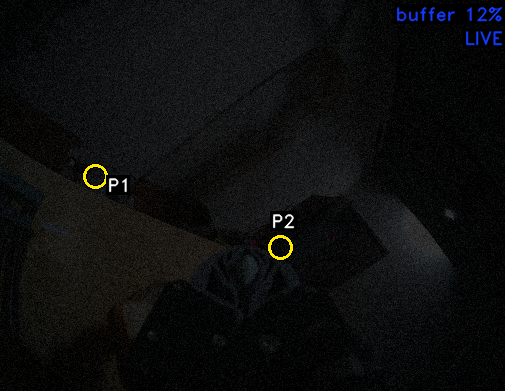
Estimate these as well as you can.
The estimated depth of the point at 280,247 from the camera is 4.32 metres.
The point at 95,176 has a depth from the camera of 0.98 metres.
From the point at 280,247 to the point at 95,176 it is 3.93 metres.
